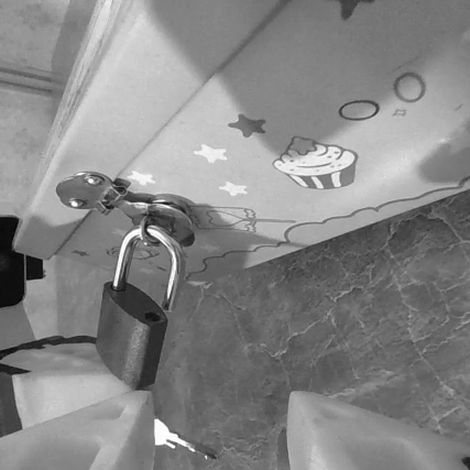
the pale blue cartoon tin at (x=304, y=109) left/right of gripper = Right.
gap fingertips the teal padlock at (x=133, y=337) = 3.9 cm.
